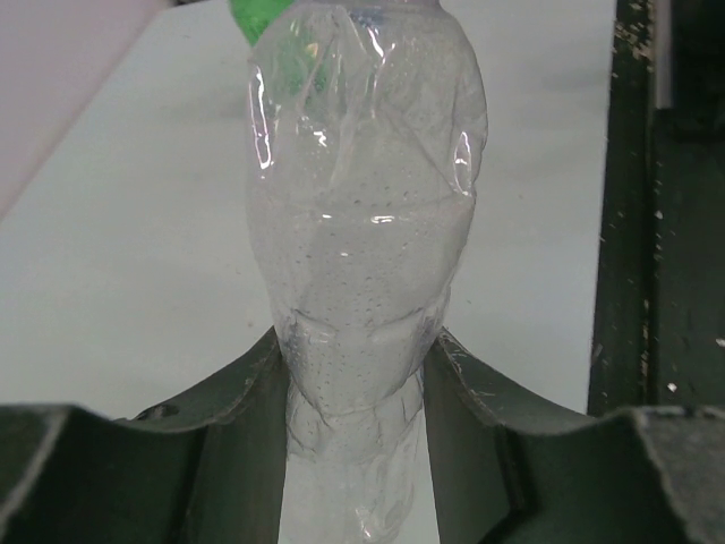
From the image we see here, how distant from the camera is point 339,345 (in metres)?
0.099

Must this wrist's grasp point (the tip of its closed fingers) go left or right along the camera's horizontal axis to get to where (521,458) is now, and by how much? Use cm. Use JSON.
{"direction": "right", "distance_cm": 2.2}

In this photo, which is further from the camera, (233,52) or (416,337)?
(233,52)

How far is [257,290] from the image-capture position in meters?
0.374

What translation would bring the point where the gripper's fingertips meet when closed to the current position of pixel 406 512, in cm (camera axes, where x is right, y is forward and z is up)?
(2.4, 10.0, -11.7)

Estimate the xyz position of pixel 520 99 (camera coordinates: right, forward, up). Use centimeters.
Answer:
(13.5, 38.6, 15.5)

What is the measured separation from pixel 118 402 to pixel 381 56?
1.238ft

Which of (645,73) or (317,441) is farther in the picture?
(645,73)

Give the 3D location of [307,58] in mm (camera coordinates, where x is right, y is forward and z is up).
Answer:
(-11, 82, 40)

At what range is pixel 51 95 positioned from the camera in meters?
0.628

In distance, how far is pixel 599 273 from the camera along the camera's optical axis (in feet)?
0.942

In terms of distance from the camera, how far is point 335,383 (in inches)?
4.13

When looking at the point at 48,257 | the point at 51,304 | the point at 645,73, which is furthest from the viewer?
the point at 48,257

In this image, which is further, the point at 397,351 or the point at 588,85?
the point at 588,85

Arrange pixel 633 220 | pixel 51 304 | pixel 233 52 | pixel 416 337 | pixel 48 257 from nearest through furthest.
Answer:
1. pixel 416 337
2. pixel 633 220
3. pixel 51 304
4. pixel 48 257
5. pixel 233 52

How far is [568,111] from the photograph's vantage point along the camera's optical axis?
14.30 inches

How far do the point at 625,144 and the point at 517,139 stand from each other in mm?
80

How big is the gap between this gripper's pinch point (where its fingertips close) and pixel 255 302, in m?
0.237

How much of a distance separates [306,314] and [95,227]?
0.503 meters

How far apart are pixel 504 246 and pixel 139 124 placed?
51.6 centimetres

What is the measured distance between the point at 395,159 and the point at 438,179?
0.011 meters

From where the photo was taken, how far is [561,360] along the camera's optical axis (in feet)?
0.879

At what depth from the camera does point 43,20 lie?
0.611 m

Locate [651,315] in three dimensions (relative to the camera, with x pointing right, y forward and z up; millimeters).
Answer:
(171, 262, -24)

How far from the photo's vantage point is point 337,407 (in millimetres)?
109

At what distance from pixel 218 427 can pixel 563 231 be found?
298 millimetres

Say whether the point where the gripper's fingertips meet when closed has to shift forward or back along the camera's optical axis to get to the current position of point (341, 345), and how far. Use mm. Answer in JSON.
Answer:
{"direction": "back", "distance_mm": 50}
